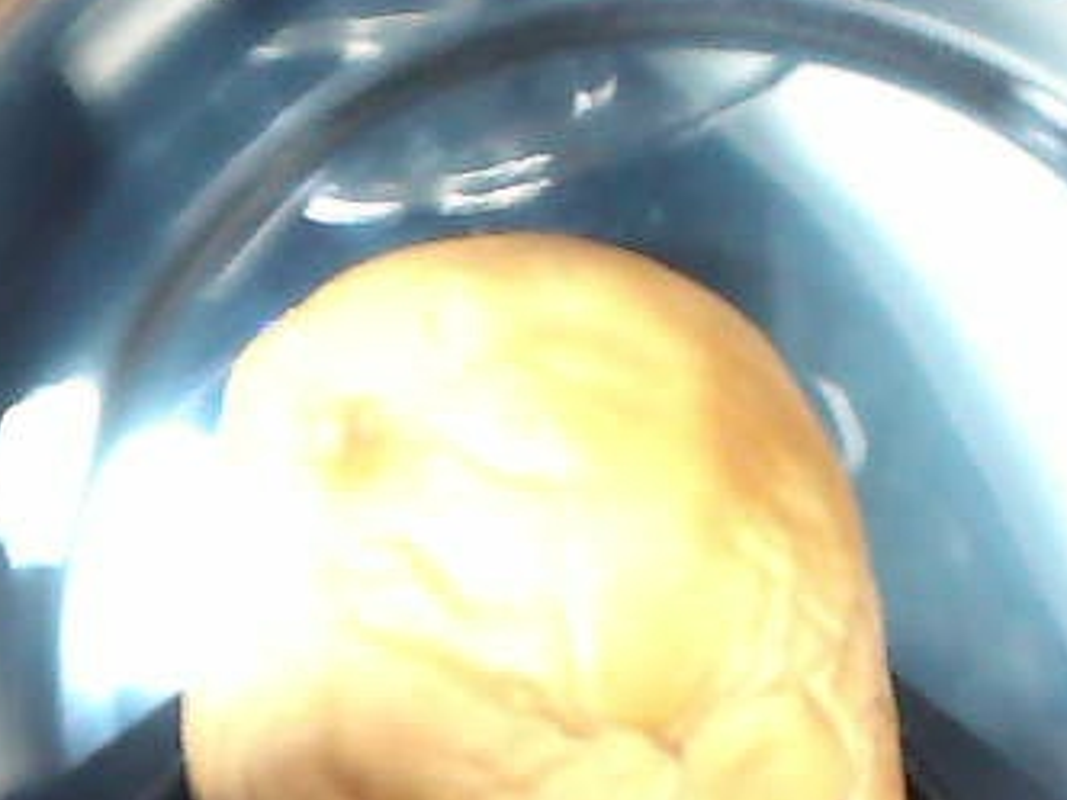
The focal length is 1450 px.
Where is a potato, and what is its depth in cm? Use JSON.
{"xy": [547, 718], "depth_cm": 8.6}
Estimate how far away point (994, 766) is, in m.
0.102
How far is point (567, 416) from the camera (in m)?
0.093
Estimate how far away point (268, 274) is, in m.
0.147
